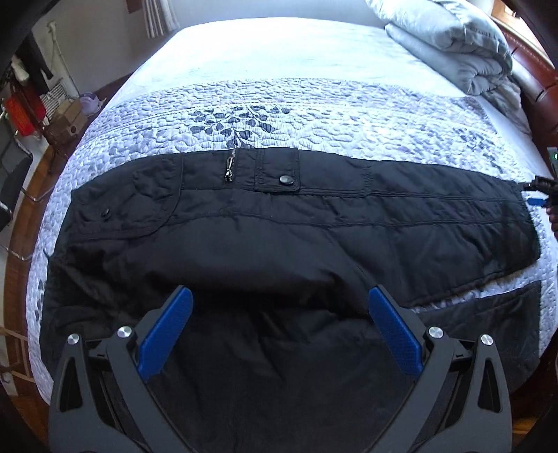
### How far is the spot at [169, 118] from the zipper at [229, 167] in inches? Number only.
9.0

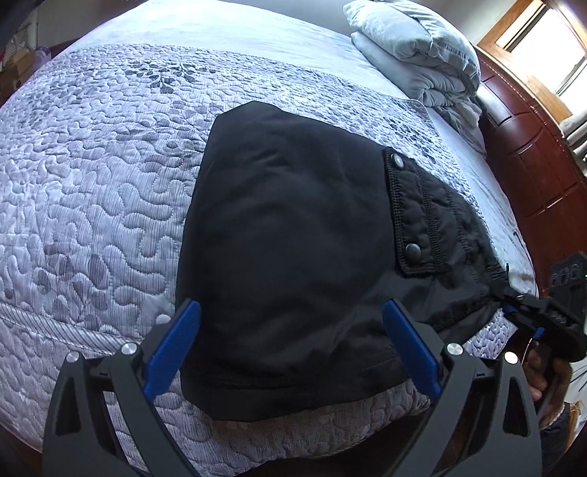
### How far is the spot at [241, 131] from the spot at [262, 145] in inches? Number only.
0.8

